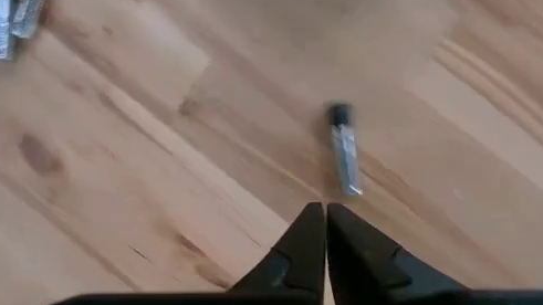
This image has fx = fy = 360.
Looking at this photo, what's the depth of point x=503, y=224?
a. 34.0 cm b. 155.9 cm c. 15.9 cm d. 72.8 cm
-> c
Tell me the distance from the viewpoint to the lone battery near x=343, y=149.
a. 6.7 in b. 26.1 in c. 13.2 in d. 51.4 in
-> a
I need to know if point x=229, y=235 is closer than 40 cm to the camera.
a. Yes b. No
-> a
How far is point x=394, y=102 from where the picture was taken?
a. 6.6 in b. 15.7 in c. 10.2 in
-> a
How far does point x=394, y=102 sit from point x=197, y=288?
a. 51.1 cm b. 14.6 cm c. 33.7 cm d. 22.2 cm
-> b
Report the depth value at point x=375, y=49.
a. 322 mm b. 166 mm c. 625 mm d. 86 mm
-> b
